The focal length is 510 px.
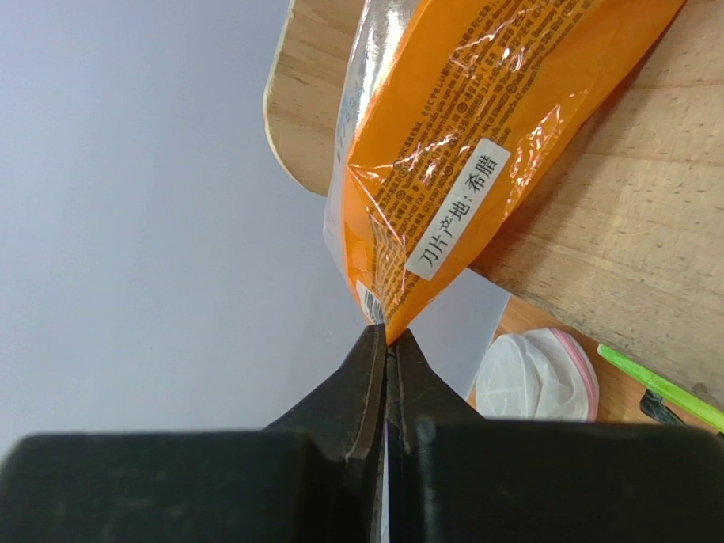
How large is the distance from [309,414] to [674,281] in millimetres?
64

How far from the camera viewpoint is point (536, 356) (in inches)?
24.07

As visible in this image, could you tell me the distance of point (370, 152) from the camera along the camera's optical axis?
0.114 meters

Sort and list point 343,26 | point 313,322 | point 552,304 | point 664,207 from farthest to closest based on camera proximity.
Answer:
1. point 313,322
2. point 343,26
3. point 552,304
4. point 664,207

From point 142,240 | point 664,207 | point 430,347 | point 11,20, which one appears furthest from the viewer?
point 430,347

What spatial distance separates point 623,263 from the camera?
0.093m

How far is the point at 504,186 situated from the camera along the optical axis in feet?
0.358

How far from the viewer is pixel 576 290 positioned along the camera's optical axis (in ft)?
0.334

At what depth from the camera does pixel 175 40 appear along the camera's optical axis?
58.2 cm

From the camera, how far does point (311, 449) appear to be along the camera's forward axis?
39mm

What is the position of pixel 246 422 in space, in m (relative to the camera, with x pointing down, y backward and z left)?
(0.231, -0.790, 0.176)

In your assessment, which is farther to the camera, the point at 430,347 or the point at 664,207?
the point at 430,347

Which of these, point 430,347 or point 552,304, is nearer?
point 552,304

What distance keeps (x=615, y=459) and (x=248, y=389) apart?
0.778 metres

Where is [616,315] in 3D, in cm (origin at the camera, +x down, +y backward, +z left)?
(0.8, -9.2, -4.7)

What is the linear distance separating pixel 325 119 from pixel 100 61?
48.5 cm

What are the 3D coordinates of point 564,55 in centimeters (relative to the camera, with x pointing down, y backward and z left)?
(-4.3, -9.9, -4.0)

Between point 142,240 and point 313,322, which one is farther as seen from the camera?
point 313,322

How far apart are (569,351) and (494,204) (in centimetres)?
53.5

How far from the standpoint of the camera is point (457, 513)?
3.0cm

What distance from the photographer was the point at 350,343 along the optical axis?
2.598 feet

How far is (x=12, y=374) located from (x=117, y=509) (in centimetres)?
77.3

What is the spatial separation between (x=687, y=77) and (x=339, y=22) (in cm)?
14.0
